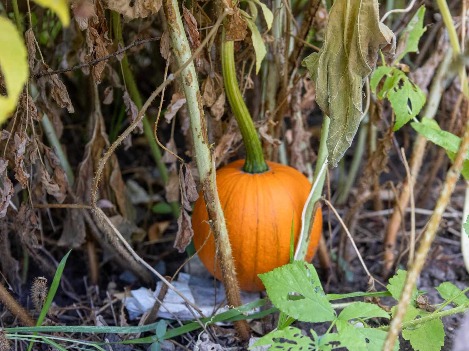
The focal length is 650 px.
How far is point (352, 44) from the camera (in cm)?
83.8
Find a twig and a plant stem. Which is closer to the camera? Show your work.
Twig: at (97, 60), depth ≈ 89.2 cm
Plant stem: at (138, 105), depth ≈ 111.7 cm
Compare the depths: 89.2 < 111.7
Answer: twig
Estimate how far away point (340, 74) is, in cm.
85.7
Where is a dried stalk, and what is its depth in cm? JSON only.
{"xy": [415, 163], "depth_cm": 116.4}
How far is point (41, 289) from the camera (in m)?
0.934
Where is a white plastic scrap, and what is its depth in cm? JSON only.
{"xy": [178, 304], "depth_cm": 106.1}
